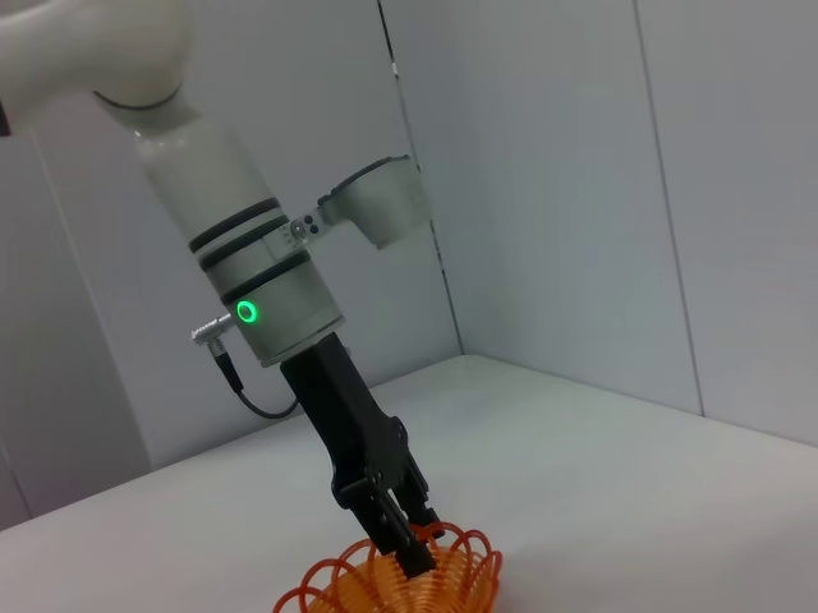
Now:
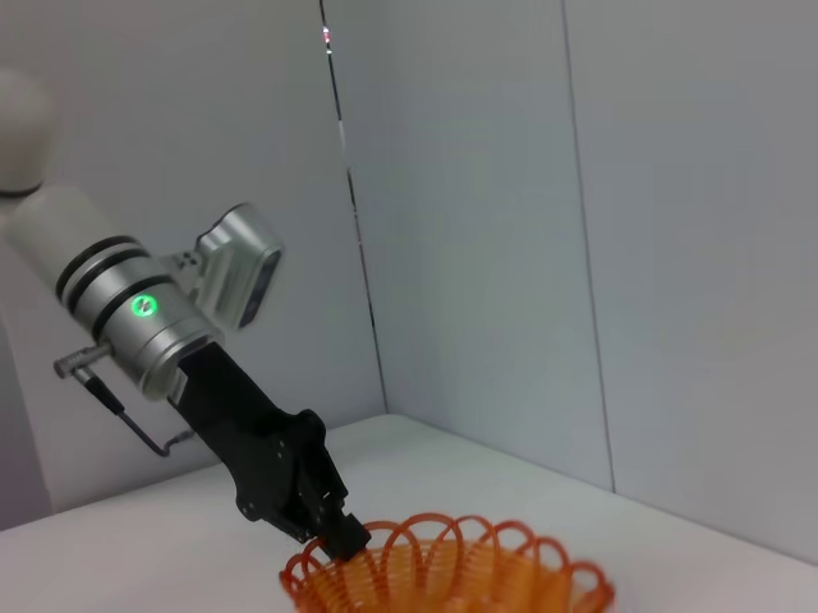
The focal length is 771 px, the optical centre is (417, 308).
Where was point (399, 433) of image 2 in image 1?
[476, 373]
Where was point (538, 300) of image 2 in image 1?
[611, 226]
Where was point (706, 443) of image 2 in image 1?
[800, 358]
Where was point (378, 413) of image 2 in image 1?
[454, 354]
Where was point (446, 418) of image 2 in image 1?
[523, 354]
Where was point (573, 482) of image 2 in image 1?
[659, 408]
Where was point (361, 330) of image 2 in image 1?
[429, 273]
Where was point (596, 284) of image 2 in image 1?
[672, 203]
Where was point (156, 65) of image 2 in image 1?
[206, 24]
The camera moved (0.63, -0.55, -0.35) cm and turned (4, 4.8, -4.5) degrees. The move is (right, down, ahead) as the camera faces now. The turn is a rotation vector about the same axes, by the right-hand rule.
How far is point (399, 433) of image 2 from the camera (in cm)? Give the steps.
Match in image 1: (476, 373)
Lens distortion: small
With the camera's turn undone = (476, 373) rotated by (-4, -4.8, 4.5) degrees = (404, 429)
Shift in x = 404 - 399 = 5 px, too small to triangulate
Estimated depth ~ 89.9 cm
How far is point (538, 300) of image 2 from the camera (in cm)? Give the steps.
Match in image 1: (611, 226)
Lens distortion: small
With the camera's turn undone = (611, 226) rotated by (-4, -4.8, 4.5) degrees = (547, 294)
Shift in x = 547 - 538 = 9 px, too small to triangulate
Estimated depth ~ 67.9 cm
